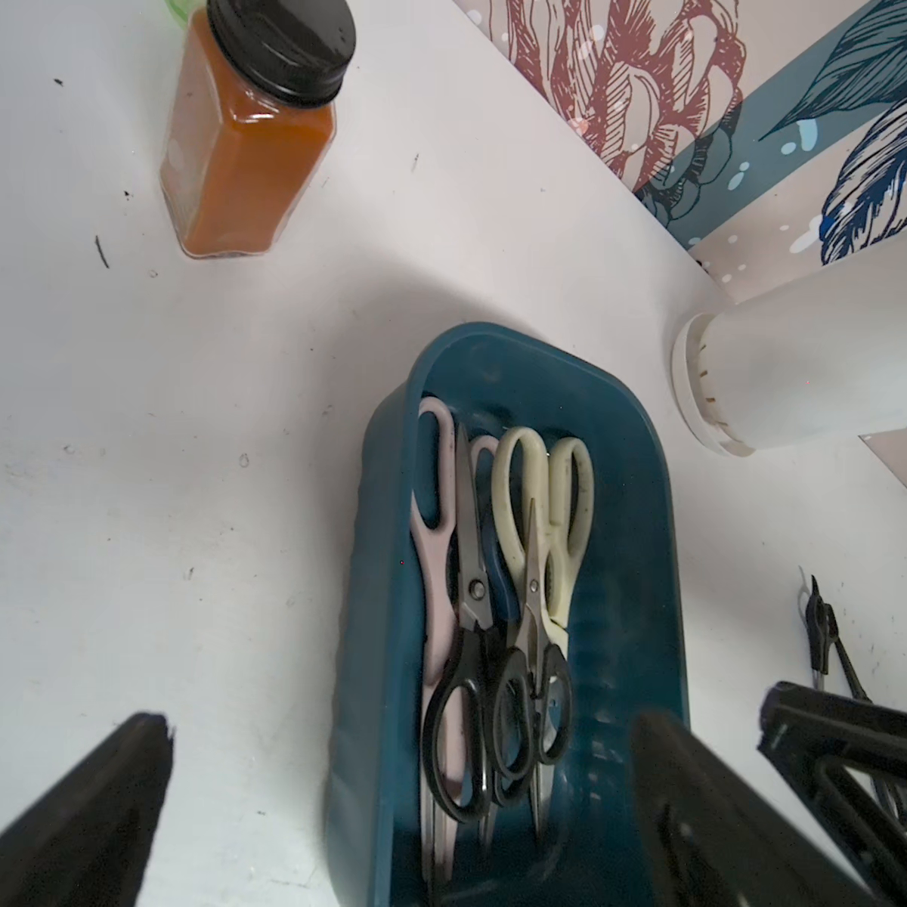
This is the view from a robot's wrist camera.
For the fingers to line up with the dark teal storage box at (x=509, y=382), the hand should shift 6 centimeters to the right.
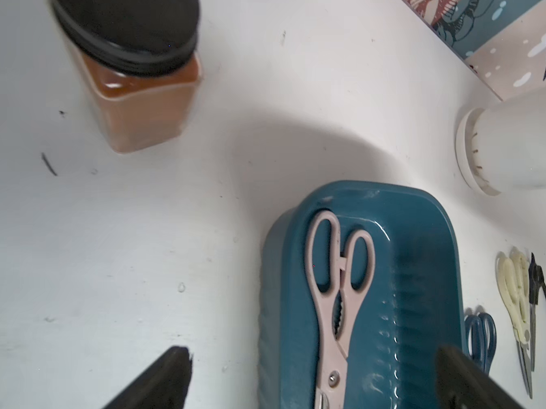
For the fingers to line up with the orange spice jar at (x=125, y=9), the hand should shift 6 centimeters to the left.
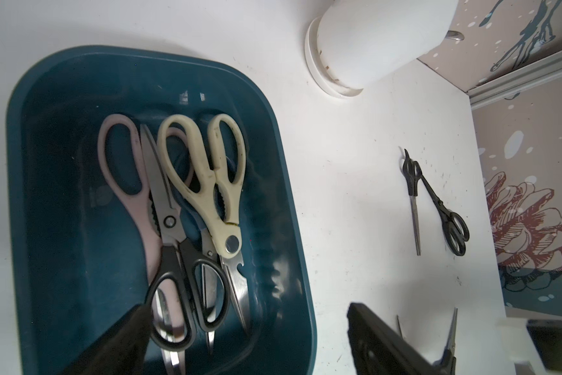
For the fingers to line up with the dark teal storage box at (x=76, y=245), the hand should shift 12 centimeters to the left.
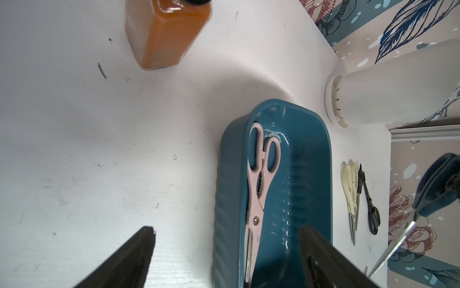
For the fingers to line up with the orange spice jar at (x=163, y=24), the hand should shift 4 centimeters to the left.
